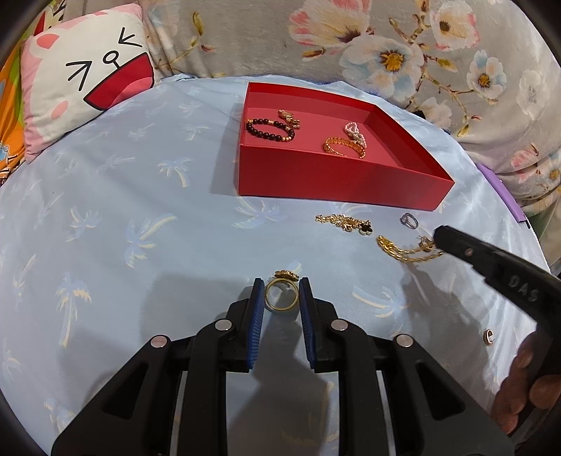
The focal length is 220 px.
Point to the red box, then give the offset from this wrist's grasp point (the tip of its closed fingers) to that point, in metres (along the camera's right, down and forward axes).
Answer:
[336,182], offset (0.048, -0.074, 0.048)

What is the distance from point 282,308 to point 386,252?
0.102m

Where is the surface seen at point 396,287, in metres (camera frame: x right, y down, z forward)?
(0.090, 0.046, 0.145)

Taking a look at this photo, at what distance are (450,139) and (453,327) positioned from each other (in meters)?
0.518

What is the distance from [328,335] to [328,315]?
0.039 ft

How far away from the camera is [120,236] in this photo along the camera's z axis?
133 millimetres

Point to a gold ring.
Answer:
(282, 298)

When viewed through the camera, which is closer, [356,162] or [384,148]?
[356,162]

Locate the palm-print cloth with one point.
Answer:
(140, 217)

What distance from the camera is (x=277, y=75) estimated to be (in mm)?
448

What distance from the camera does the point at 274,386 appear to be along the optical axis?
93 mm

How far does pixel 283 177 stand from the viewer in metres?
0.171

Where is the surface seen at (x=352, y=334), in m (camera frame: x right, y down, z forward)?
(0.026, 0.038, 0.068)

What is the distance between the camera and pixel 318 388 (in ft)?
0.309

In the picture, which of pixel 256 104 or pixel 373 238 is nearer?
pixel 373 238

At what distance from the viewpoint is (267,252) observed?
149mm

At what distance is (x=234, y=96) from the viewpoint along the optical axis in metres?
0.343

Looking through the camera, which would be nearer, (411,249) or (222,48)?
(411,249)

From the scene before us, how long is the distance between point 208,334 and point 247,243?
89mm

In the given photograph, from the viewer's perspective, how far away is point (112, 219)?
0.140m
